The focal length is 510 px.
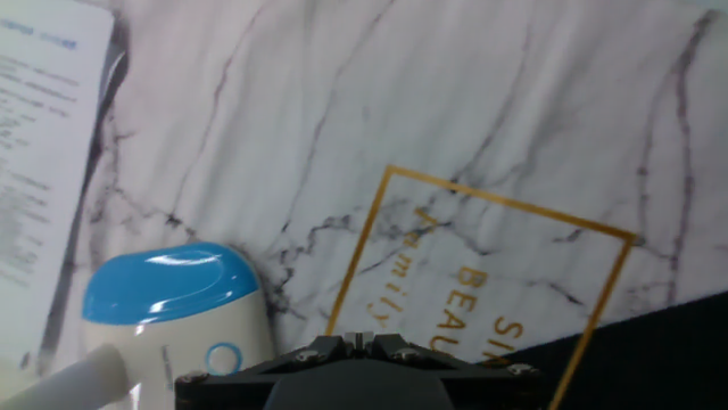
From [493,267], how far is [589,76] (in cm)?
14.2

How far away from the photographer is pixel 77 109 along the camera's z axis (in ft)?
1.412

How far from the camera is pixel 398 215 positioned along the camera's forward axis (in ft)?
1.240

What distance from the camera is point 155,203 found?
42.5 centimetres

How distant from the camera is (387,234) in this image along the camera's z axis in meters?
0.381

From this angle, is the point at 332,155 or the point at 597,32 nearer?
the point at 597,32

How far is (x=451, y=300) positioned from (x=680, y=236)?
0.156 meters

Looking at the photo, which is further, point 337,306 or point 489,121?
point 337,306

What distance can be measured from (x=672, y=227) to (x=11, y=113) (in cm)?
53.0

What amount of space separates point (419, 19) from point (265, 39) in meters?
0.117

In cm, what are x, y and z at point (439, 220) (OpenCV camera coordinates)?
(5.2, 1.5, 37.1)

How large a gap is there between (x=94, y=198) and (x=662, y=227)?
0.435 m

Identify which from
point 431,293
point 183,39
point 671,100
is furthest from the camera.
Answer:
point 183,39

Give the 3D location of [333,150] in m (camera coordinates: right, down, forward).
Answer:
(-0.025, -0.037, 0.386)

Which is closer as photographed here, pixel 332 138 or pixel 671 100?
pixel 671 100

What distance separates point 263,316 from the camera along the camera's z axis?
1.307ft

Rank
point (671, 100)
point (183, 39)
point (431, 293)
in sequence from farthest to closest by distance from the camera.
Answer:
1. point (183, 39)
2. point (431, 293)
3. point (671, 100)

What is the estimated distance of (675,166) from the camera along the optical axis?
0.331 metres

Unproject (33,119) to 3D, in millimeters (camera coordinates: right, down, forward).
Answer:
(-287, -70, 444)

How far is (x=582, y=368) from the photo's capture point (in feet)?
1.173

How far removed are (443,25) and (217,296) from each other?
25.7cm

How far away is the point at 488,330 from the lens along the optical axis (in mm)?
370

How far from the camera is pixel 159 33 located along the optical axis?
1.352 feet
